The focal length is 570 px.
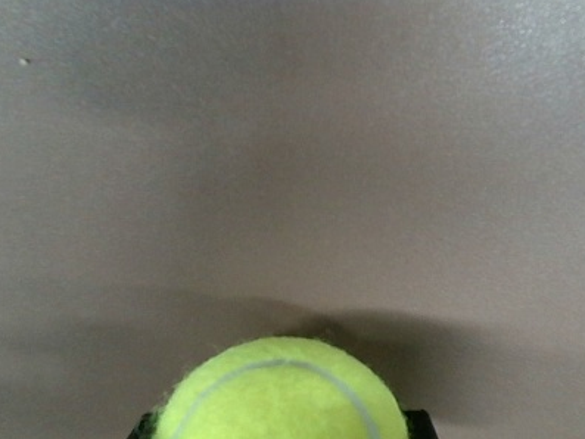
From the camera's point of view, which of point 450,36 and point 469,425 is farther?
point 469,425

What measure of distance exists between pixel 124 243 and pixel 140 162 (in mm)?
24

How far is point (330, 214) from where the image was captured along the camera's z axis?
5.86 inches

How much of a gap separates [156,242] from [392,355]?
73 millimetres

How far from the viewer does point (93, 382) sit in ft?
0.587

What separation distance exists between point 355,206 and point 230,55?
0.160 feet

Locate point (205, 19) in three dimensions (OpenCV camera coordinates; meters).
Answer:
(-0.021, -0.048, 0.138)

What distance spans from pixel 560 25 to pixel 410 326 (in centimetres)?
8.4

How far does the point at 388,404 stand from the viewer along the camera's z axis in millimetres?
128

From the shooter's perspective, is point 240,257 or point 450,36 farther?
point 240,257

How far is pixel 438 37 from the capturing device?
0.428 feet

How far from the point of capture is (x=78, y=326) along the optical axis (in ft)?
0.567

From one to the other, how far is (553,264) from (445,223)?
0.030m

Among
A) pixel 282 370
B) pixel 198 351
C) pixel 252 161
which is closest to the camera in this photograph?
pixel 282 370

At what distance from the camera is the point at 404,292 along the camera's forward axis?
6.00 inches

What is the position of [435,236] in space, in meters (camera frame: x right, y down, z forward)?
(0.037, 0.004, 0.146)

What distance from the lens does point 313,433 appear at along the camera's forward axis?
11.3 cm

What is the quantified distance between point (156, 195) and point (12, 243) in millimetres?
48

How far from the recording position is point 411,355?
159 millimetres

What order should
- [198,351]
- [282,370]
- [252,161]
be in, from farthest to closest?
[198,351] > [252,161] > [282,370]

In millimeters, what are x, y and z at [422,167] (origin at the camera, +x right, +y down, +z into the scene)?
(32, -13, 141)

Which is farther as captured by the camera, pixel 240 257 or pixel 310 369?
pixel 240 257

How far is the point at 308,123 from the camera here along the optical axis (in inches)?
5.59
